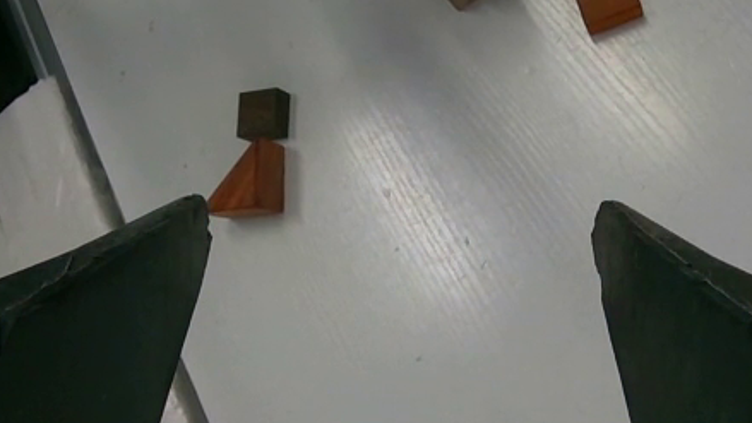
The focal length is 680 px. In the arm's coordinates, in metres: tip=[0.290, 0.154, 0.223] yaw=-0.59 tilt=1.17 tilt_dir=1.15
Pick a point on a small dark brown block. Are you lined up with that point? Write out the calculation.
Small dark brown block: pixel (262, 108)
Going straight down, the gripper lands at: (580, 267)
Offset right in the image ≈ -0.187 m
Offset up in the image ≈ 0.101 m
Image right, in the arm's axes = (cos(yaw), sin(yaw)) = (cos(-0.59), sin(-0.59)) = (0.831, -0.556)
Image up, in the arm's axes = (-sin(yaw), cos(yaw)) = (0.556, 0.831)
Move = offset right · image right + offset up · image up = -0.187 · (0.831, -0.556) + 0.101 · (0.556, 0.831) = (-0.099, 0.188) m
New position = tip + move = (0.290, 0.154) + (-0.099, 0.188) = (0.191, 0.342) m
Length of the move = √((-0.099)² + 0.188²) = 0.212 m
Lined up (within 0.02 m)? 0.212 ≥ 0.02, so no
